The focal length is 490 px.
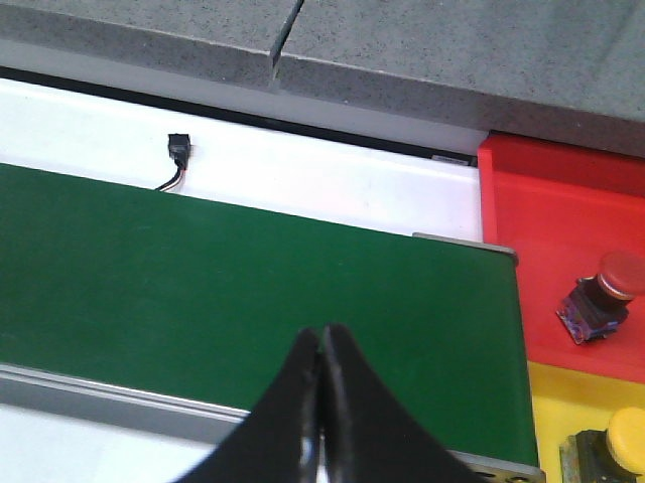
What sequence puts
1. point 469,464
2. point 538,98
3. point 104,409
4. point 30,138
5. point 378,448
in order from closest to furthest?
point 378,448
point 469,464
point 104,409
point 538,98
point 30,138

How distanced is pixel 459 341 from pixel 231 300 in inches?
5.83

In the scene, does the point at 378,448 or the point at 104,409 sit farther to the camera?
the point at 104,409

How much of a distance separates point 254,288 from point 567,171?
0.359 metres

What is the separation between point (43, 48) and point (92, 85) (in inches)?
2.18

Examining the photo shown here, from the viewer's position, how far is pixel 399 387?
29.4cm

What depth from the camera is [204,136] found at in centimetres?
52.5

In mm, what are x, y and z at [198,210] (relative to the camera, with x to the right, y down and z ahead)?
(-89, -14, 365)

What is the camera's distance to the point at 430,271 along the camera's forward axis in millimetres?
349

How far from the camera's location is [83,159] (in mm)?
488

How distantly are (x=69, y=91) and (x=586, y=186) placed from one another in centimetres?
56.4

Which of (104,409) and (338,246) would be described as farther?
(338,246)

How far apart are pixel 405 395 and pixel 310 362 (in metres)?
0.217

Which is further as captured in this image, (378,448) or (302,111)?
(302,111)

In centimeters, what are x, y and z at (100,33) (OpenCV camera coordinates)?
(-21.1, -18.9, 48.3)

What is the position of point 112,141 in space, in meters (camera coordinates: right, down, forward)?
(-0.210, -0.090, 0.508)

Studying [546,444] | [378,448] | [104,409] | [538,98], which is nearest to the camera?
[378,448]

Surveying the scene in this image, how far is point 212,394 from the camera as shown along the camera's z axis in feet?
0.923

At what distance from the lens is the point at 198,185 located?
0.478 metres

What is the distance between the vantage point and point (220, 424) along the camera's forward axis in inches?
11.45

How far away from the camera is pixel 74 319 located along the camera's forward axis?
0.303 m

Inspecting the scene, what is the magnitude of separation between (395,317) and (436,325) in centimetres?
2.7

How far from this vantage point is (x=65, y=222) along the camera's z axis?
1.139 feet
